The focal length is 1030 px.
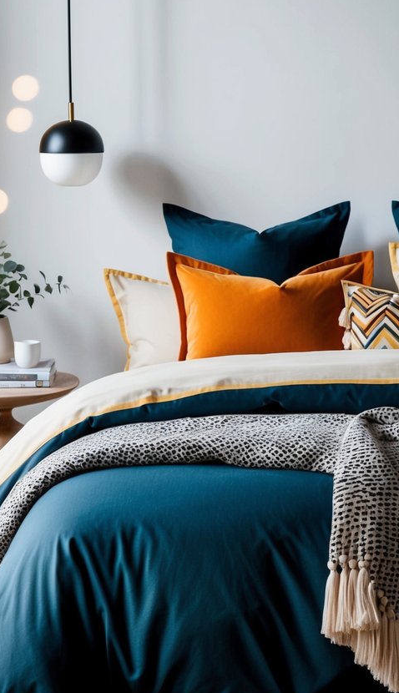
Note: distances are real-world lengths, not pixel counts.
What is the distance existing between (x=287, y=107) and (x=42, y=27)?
0.89m

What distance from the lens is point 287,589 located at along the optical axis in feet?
6.17

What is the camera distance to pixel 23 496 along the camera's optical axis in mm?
2129

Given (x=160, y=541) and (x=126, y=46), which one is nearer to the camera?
(x=160, y=541)

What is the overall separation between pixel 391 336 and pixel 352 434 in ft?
2.88

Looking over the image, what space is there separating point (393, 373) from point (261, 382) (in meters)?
0.31

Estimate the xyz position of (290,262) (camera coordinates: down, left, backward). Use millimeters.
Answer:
(-273, -295, -3330)

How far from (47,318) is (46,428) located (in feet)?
4.41

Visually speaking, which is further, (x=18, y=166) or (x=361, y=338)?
(x=18, y=166)

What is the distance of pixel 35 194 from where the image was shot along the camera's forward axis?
3584mm

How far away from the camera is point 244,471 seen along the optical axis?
2.02 meters

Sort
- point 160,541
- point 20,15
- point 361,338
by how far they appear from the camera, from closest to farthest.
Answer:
point 160,541 → point 361,338 → point 20,15

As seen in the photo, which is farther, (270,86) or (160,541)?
(270,86)

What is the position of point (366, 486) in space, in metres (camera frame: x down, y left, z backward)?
(0.25, -0.30, -1.86)

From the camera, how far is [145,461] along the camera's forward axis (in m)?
2.08

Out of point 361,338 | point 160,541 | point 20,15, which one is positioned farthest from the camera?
point 20,15

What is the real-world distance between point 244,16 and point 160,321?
112cm

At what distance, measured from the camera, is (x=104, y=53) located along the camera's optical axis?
3517 millimetres

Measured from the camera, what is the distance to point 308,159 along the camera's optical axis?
3.54 metres

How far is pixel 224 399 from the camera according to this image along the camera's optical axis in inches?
92.3

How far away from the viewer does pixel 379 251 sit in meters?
3.57

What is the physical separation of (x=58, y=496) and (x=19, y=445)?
0.38m

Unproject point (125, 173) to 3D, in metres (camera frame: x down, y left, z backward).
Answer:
(-0.61, 0.26, -3.58)
